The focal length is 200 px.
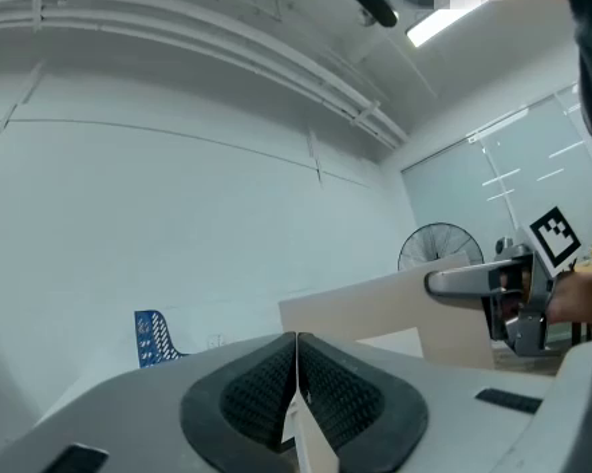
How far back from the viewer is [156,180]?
98.1 cm

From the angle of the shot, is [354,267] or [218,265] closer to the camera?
[218,265]

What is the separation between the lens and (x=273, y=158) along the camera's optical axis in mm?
1563

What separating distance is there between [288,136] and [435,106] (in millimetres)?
2065

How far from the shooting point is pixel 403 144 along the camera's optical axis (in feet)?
8.09

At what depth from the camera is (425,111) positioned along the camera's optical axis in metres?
2.20

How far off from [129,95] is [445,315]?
1853 mm

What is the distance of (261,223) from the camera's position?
4.383 feet

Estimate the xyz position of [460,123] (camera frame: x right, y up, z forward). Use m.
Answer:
(1.989, 1.367, 1.893)

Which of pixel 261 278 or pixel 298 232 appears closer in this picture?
pixel 261 278

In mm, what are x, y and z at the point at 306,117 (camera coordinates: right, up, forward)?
(117, 1326, 2065)

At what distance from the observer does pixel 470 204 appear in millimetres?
1875

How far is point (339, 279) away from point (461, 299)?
4.882 ft

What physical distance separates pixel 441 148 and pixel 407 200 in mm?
783

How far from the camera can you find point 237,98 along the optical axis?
60.82 inches

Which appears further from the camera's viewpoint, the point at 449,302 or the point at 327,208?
the point at 327,208

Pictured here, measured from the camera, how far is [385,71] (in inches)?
89.85

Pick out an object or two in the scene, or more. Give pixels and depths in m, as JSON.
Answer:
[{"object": "folder", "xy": [389, 315], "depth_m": 0.214}]
